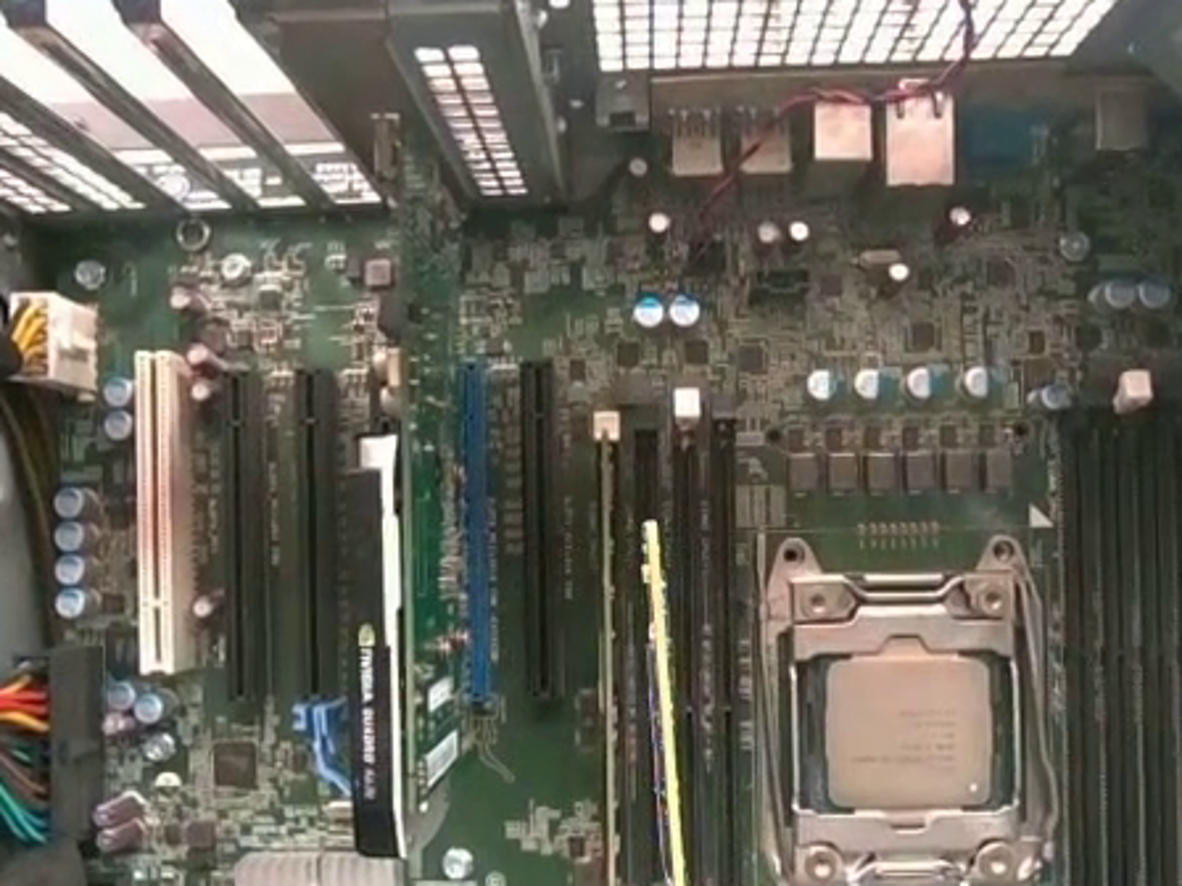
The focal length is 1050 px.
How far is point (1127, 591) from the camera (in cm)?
27.8
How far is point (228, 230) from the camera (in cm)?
28.9
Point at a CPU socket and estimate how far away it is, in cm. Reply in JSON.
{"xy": [906, 731], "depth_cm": 27.5}
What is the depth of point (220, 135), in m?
0.23
